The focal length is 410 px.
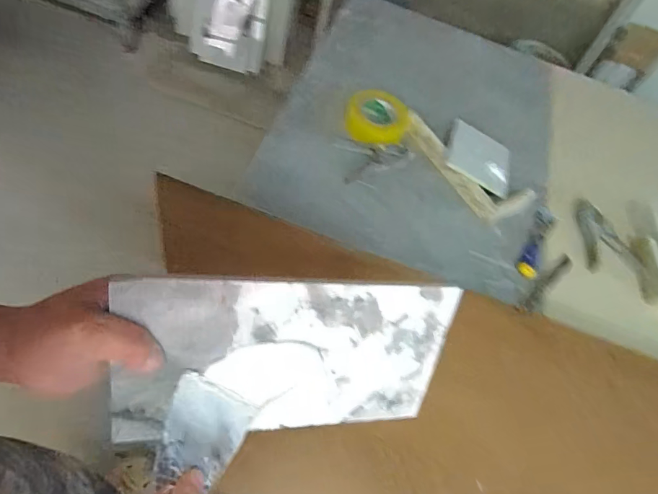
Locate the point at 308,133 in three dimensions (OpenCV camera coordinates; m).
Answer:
(-0.043, -0.238, 0.863)

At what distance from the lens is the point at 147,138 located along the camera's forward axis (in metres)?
2.00

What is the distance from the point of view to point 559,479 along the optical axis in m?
0.58

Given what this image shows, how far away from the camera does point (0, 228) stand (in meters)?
1.79

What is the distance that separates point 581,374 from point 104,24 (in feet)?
7.58

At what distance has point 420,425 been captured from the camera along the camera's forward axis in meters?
0.59

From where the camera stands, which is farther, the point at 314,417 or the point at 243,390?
the point at 314,417

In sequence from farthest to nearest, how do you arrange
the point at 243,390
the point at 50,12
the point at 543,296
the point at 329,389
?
the point at 50,12 → the point at 543,296 → the point at 329,389 → the point at 243,390

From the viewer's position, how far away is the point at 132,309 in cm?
28.0

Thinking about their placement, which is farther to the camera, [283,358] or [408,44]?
[408,44]

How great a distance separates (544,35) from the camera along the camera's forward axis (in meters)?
1.81

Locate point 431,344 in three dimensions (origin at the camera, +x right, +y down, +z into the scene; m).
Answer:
(0.093, 0.089, 0.378)

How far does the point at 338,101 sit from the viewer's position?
2.944ft

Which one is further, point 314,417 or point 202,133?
point 202,133

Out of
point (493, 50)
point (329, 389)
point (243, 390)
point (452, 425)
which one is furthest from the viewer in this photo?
point (493, 50)

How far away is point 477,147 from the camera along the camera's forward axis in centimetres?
87.1

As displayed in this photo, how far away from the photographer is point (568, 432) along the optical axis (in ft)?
2.00

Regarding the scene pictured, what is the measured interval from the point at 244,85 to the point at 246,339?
71.72 inches

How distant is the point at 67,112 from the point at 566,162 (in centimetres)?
212.0

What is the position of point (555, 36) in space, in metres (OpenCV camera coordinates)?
(0.990, -0.922, 1.810)

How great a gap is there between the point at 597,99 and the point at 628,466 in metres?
1.06

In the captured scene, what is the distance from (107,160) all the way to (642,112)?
2.17 m

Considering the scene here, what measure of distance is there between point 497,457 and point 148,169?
1963mm
